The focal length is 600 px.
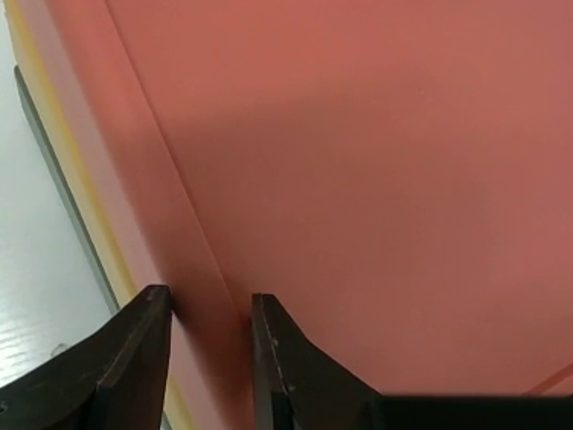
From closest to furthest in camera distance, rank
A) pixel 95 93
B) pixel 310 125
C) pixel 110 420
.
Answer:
pixel 110 420
pixel 95 93
pixel 310 125

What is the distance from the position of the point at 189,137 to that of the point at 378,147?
2.09 inches

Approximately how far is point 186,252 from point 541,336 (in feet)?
0.36

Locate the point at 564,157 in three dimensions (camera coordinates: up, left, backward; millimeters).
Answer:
(17, -85, -193)

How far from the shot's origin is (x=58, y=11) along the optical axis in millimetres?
137

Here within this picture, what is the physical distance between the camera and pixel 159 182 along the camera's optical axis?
0.14m

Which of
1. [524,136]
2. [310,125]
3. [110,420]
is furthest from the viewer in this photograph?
[524,136]

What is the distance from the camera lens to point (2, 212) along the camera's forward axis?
32.9 cm

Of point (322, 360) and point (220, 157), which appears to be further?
point (220, 157)

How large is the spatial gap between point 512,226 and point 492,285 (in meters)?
0.02

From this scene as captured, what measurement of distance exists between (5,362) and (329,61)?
260 millimetres

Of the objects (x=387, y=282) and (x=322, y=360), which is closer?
(x=322, y=360)

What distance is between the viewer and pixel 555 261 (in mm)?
187

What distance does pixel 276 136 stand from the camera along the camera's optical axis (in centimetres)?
15.7

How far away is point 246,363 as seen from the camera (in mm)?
142

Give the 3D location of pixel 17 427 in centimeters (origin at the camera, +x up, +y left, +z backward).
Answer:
(-2.2, 2.8, -5.8)

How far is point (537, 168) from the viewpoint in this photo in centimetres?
18.8

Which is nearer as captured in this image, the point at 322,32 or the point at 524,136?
the point at 322,32

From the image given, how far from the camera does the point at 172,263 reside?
0.459 ft

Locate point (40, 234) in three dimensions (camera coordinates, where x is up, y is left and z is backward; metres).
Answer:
(-0.011, 0.143, -0.336)

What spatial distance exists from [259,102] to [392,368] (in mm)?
79

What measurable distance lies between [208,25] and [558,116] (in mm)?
113

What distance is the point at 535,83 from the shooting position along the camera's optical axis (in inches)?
7.54
